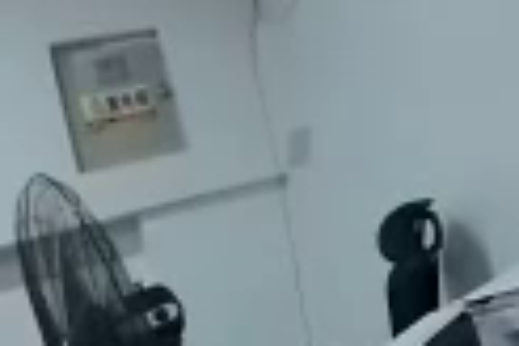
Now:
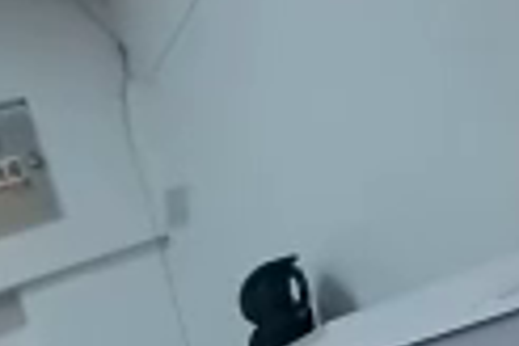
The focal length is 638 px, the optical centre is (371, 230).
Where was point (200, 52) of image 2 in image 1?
out of view
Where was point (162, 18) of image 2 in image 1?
out of view
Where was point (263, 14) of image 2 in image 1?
out of view
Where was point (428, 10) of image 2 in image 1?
out of view
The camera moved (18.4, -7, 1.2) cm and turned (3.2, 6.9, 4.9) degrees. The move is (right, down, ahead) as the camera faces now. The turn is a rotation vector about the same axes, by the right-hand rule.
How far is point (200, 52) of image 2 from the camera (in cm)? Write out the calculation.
Same point in image 1: out of view, so can't triangulate
Estimated depth ≈ 233.2 cm
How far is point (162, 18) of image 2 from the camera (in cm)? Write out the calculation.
Same point in image 1: out of view, so can't triangulate
Estimated depth ≈ 250.5 cm
